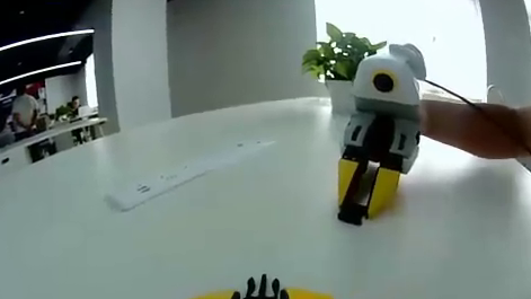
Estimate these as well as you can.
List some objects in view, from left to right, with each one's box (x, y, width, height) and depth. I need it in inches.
green potted plant: [54, 104, 18, 18], 133.3 in
white power strip: [104, 141, 170, 71], 9.6 in
green potted plant: [302, 23, 85, 90], 31.0 in

